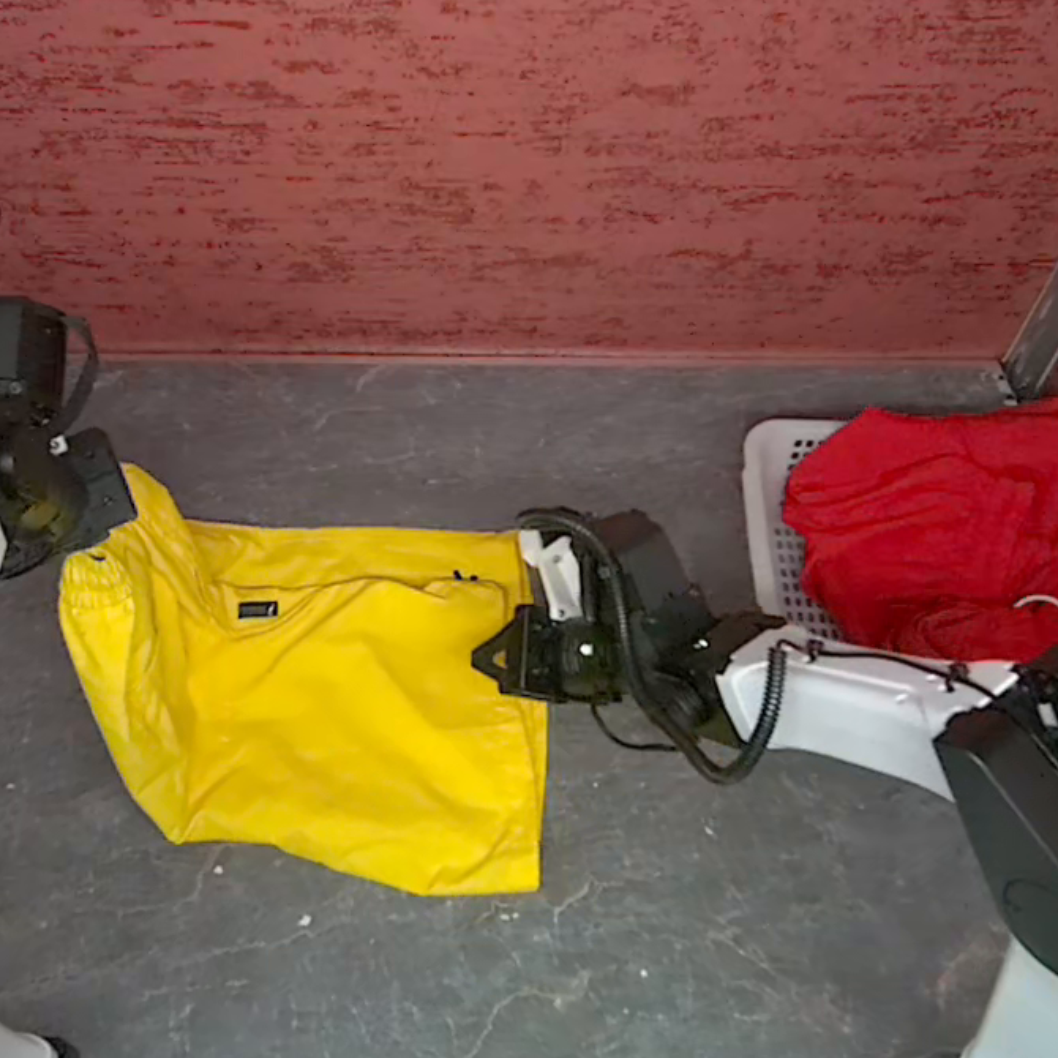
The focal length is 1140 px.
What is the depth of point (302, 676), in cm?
98.2
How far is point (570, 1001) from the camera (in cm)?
82.9
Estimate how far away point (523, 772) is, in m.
0.931
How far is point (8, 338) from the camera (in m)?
0.614
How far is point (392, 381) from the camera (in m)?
1.236
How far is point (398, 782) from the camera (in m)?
0.925
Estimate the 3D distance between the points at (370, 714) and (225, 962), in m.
0.225
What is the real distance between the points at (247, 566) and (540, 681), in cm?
35.4
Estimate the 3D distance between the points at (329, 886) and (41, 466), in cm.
44.7
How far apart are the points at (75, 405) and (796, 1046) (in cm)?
66.4
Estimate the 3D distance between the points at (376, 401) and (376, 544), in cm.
19.9
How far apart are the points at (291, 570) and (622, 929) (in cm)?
42.6
